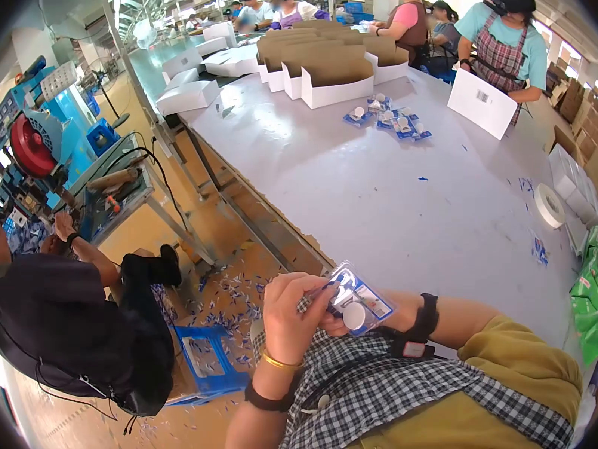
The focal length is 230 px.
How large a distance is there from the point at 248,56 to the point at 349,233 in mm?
1170

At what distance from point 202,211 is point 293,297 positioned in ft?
4.66

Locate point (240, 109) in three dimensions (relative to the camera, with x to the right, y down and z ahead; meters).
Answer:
(-0.238, -0.468, 0.829)

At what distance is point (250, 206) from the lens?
1395 mm

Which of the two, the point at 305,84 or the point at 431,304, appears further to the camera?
the point at 305,84

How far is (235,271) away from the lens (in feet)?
4.15

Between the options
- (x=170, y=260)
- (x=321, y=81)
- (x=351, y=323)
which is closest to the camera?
(x=351, y=323)

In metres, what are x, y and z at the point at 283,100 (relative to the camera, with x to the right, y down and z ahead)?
(-0.066, -0.497, 0.829)

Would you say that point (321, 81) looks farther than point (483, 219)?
Yes

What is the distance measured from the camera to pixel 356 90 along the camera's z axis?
74.1 centimetres

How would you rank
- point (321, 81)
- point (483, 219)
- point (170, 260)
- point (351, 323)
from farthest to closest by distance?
point (170, 260), point (321, 81), point (483, 219), point (351, 323)

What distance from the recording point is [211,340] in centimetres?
89.8

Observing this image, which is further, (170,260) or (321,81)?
(170,260)

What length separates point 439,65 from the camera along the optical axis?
5.171 ft

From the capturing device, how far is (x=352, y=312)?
10.65 inches

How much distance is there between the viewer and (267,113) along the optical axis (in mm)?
784

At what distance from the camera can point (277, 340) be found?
0.815 feet

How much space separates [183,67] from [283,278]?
149.6 cm

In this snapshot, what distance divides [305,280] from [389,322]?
0.510ft

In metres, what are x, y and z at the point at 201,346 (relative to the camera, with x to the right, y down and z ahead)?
(-0.543, 0.670, 1.056)

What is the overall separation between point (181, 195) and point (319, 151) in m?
1.42

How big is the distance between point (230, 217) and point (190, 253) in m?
0.35

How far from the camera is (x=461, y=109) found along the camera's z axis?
0.70m
